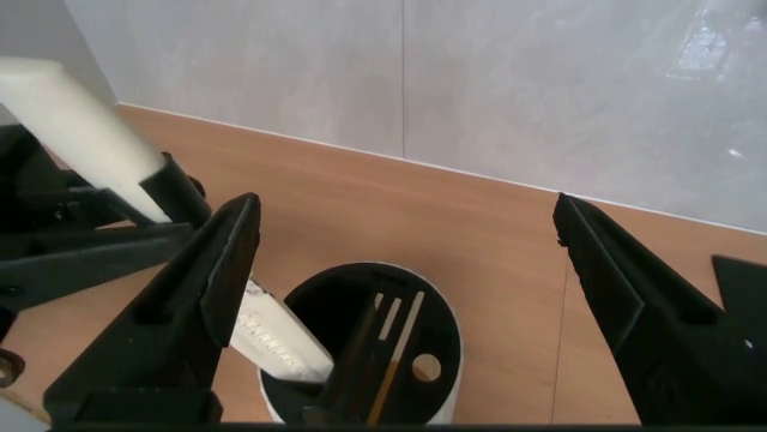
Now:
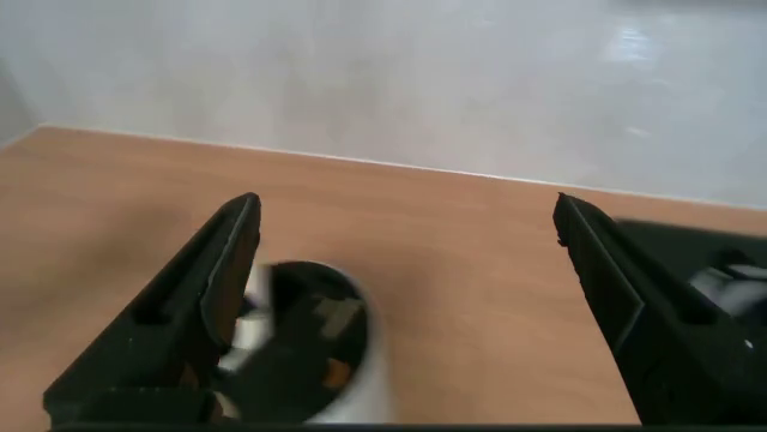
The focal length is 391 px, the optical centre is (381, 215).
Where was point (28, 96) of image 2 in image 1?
[113, 77]
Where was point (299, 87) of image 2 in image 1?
[375, 85]
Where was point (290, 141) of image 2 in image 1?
[359, 139]
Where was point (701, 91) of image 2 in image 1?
out of view
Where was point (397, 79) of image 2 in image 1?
[482, 84]
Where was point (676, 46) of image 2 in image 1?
out of view
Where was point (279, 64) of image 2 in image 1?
[358, 60]
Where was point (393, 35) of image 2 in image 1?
[485, 37]
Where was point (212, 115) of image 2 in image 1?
[283, 107]
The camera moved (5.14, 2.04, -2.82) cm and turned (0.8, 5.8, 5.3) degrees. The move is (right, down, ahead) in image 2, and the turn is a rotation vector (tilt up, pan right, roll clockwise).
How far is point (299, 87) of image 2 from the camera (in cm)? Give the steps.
Match in image 1: (375, 85)
Lens distortion: small
Corrected for the turn = (375, 85) rotated by (-0.8, -5.8, -5.3) degrees = (324, 93)
Shift in x = 324 - 299 = 25 px
Pixels from centre = 324 - 381 = -57 px
Depth = (focal length * move right - pixels from centre * move ahead) / shift = (391 * 5.14 - (-57) * (-2.82)) / 25 = (2009.74 - 160.74) / 25 = 1849 / 25 = 74.0 cm
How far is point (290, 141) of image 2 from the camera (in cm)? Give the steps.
Match in image 1: (359, 139)
Lens distortion: small
Corrected for the turn = (359, 139) rotated by (-0.8, -5.8, -5.3) degrees = (312, 148)
Shift in x = 312 - 290 = 22 px
Pixels from centre = 312 - 381 = -69 px
Depth = (focal length * move right - pixels from centre * move ahead) / shift = (391 * 5.14 - (-69) * (-2.82)) / 22 = (2009.74 - 194.58) / 22 = 1815.16 / 22 = 82.5 cm
